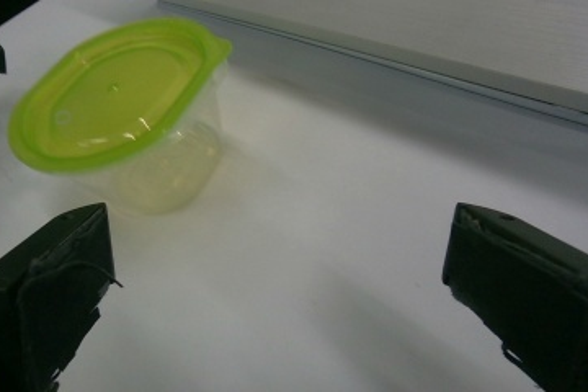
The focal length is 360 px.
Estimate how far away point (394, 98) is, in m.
0.20
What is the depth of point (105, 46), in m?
0.19
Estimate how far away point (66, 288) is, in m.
0.07
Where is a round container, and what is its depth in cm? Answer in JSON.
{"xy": [115, 123], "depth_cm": 15.3}
